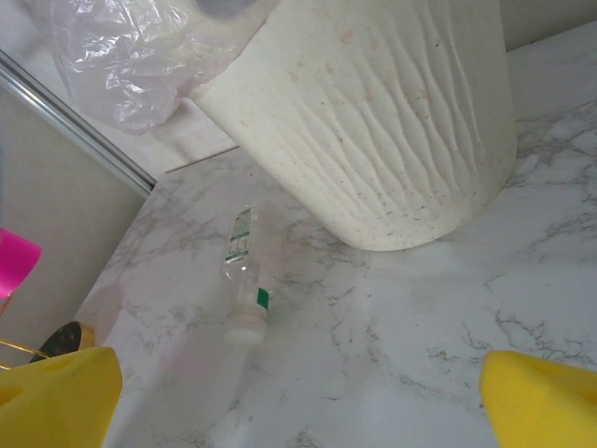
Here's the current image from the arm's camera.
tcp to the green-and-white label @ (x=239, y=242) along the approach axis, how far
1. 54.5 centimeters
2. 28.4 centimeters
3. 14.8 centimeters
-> 2
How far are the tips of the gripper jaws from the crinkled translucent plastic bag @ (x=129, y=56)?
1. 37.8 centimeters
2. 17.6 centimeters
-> 2
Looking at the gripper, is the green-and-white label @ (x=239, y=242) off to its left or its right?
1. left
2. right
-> 1
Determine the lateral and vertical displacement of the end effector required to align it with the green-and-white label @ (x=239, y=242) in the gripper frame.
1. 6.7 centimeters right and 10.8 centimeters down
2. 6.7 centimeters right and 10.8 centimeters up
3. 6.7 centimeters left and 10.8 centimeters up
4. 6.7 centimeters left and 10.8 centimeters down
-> 4
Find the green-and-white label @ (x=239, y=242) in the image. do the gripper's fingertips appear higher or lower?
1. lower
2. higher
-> 1
